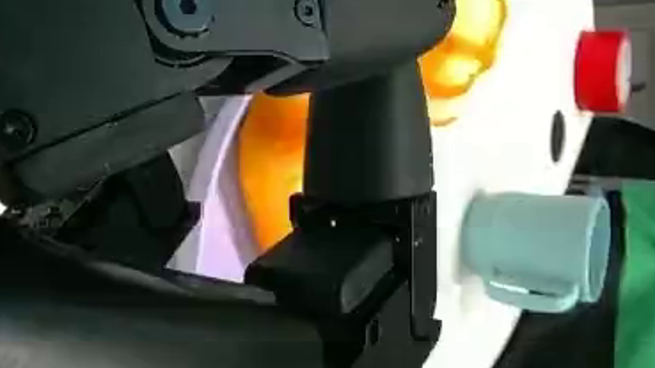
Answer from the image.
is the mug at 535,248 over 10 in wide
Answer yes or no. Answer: No
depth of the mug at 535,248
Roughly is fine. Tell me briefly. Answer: Roughly 20 in.
